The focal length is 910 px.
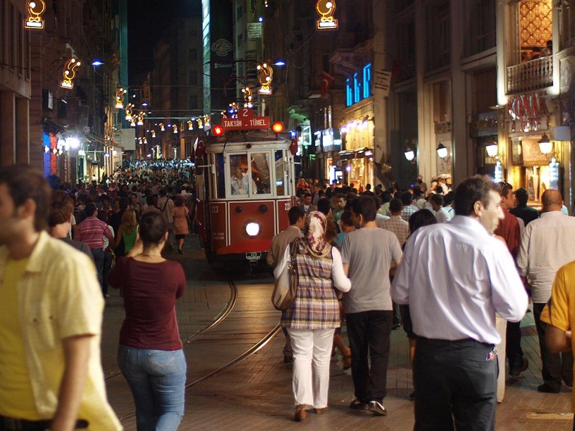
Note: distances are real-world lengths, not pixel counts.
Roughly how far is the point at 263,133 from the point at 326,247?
467 inches

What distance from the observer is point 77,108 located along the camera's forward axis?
180 ft

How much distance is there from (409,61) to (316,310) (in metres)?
33.1

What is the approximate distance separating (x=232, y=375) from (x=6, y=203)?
7062 millimetres

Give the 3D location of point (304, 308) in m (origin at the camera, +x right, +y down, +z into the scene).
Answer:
(0.15, 0.81, 7.82)

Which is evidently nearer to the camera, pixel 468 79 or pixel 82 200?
pixel 82 200

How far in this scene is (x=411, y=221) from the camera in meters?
9.40

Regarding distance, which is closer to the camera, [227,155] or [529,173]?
[227,155]

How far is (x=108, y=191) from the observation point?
37.3 metres

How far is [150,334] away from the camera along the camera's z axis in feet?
19.1

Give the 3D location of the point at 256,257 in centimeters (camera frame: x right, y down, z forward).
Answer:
(-67, 90, 1937)

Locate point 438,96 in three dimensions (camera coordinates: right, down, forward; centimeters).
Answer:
(590, -466, 3528)

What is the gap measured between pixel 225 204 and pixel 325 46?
120 ft

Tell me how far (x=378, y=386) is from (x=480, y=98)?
25152mm

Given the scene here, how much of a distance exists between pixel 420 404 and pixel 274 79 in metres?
71.1

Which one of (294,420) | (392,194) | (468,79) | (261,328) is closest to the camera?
(294,420)

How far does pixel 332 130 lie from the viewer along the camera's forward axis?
52.4m

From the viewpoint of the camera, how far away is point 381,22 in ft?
134

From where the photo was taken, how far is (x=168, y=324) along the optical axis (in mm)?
5880

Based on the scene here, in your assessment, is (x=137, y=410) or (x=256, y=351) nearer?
(x=137, y=410)

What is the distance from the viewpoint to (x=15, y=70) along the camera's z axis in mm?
32895

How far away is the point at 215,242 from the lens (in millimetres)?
19425

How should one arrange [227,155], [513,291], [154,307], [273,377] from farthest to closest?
[227,155]
[273,377]
[154,307]
[513,291]
